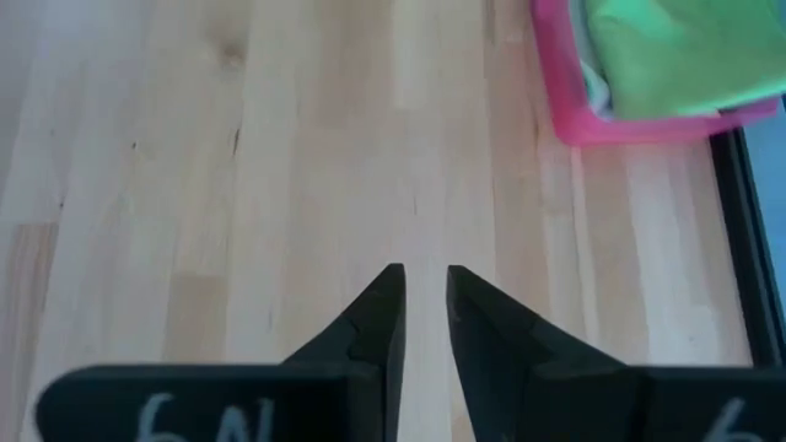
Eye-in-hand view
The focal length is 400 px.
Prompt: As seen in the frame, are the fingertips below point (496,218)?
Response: yes

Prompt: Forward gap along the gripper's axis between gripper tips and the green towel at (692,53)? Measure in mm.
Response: 287 millimeters

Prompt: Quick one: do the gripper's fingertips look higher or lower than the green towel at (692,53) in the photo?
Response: lower

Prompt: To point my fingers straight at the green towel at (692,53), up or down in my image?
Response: up

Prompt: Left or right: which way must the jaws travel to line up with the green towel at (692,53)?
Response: right

